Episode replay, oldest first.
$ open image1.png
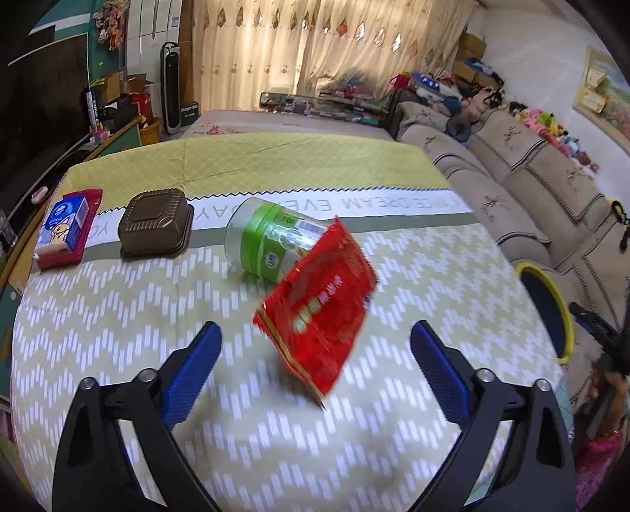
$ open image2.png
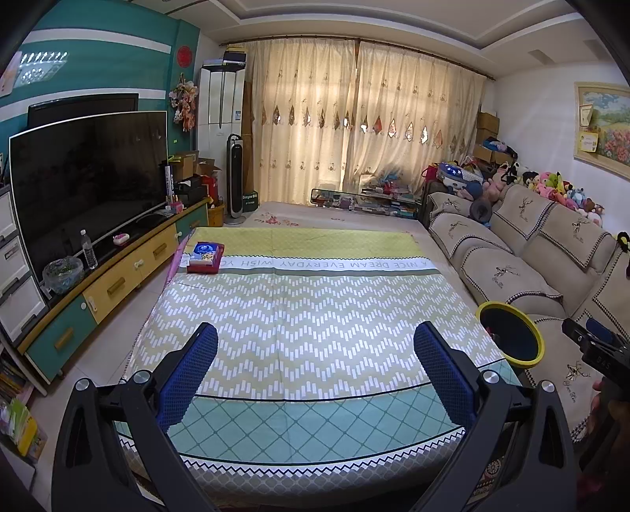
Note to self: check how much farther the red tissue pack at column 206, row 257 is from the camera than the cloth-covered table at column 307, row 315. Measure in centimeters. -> The red tissue pack at column 206, row 257 sits 8 centimetres further back.
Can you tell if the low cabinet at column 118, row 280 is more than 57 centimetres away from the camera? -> yes
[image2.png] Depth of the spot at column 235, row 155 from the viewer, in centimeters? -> It's 226 centimetres away.
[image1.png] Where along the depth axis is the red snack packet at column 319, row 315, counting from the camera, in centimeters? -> Maybe 14 centimetres.
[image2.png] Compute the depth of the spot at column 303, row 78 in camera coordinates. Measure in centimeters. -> That's 230 centimetres.
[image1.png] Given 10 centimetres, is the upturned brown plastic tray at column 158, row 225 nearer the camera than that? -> no
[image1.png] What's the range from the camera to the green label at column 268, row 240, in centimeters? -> Depth: 15 centimetres.
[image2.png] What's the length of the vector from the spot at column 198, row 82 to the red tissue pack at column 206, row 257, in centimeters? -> About 257 centimetres apart.
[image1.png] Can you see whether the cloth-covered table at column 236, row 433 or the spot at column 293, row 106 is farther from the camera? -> the spot at column 293, row 106
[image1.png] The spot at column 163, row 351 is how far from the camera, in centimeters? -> About 13 centimetres.
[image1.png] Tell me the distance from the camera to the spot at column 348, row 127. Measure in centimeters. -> 196 centimetres.
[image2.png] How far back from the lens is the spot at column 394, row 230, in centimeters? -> 222 centimetres, roughly.
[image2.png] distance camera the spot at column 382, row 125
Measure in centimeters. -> Looks like 252 centimetres.
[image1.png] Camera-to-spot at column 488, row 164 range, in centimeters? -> Around 143 centimetres.
